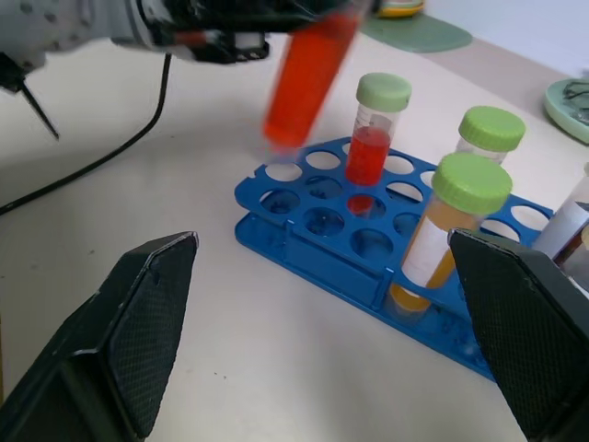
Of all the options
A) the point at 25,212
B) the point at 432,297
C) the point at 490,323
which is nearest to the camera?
the point at 490,323

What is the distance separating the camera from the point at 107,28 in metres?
0.238

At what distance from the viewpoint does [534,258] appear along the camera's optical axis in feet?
0.240

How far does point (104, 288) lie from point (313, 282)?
0.650ft

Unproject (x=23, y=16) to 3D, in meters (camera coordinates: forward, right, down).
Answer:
(0.218, -0.162, -0.124)

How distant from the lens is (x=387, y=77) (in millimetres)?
240

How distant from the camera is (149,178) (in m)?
0.323

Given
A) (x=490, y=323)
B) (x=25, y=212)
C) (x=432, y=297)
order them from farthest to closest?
(x=25, y=212) > (x=432, y=297) > (x=490, y=323)

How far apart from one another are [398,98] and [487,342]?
0.179m

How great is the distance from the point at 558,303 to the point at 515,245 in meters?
0.020

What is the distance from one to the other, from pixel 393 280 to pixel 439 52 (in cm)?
52.4

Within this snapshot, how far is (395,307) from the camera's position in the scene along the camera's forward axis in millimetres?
231

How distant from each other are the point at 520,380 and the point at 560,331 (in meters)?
0.015

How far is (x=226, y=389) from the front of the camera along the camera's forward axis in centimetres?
20.4

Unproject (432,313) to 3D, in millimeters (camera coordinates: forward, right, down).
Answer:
(233, 90, 60)

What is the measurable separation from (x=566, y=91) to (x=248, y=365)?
52.8cm

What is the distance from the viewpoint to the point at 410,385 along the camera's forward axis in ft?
0.687

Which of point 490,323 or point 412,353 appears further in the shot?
point 412,353

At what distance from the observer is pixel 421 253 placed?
0.196 metres

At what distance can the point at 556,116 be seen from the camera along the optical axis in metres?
0.432

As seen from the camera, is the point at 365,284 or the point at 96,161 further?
the point at 96,161

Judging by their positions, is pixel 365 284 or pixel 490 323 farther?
pixel 365 284

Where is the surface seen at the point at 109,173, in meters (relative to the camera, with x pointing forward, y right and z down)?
(0.323, -0.161, -0.042)
